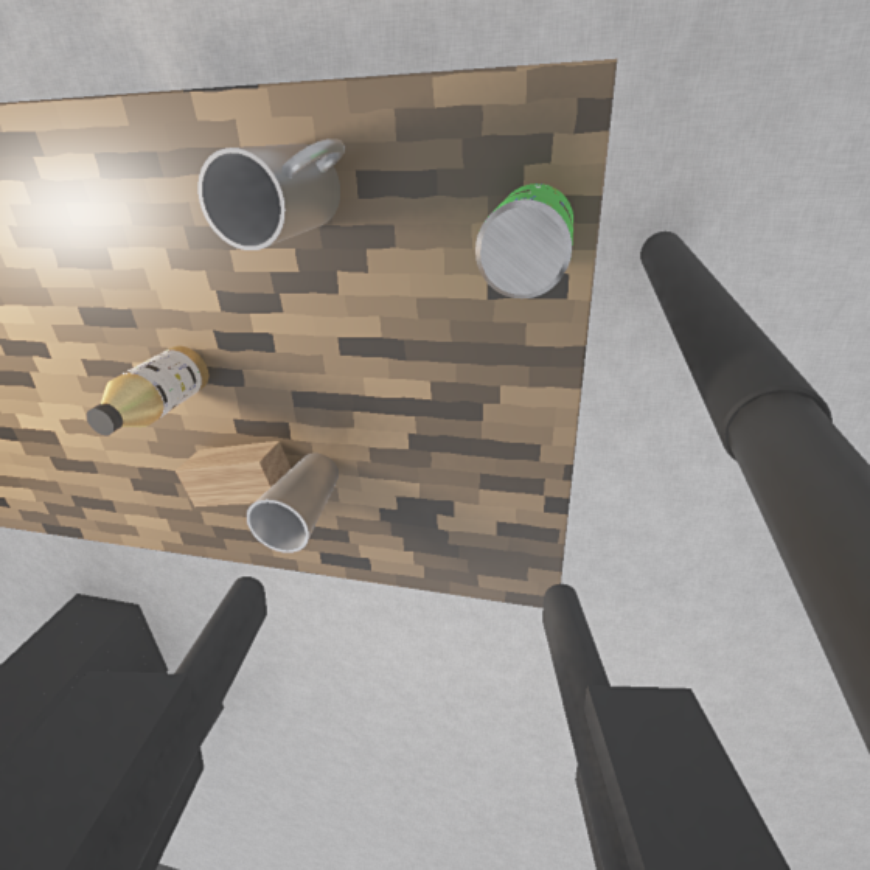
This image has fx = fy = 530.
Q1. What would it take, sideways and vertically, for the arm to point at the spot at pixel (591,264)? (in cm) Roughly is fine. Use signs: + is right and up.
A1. +14, +7

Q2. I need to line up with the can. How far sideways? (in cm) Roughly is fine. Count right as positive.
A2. +6

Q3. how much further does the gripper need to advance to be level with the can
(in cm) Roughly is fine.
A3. 27

